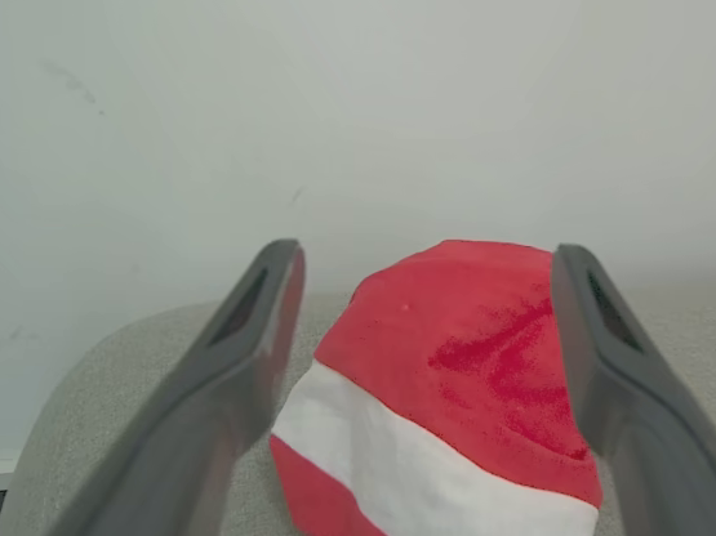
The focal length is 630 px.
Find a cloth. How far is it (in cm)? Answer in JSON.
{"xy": [427, 445], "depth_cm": 21.2}
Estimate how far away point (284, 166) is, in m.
0.503
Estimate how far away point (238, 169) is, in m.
0.492
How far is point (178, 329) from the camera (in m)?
0.367
